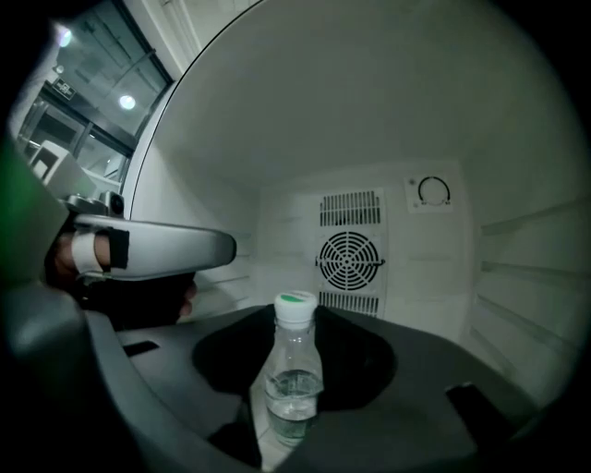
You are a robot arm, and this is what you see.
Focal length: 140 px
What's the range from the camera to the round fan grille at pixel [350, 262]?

approximately 17.6 centimeters

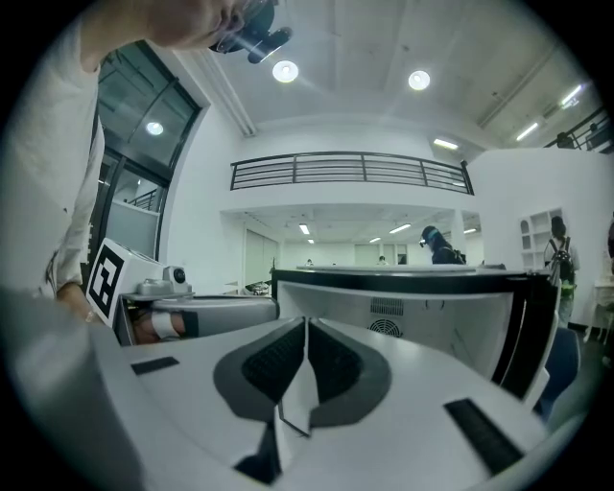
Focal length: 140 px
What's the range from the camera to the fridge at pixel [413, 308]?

approximately 30.6 centimeters

